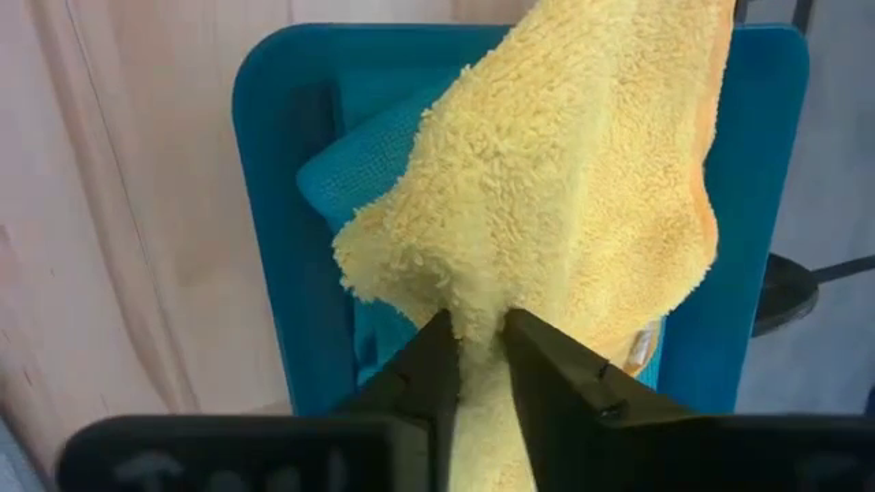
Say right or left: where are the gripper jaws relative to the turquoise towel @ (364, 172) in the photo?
Right

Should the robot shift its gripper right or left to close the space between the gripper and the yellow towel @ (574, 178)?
Right

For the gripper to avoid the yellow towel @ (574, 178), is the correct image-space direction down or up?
Down

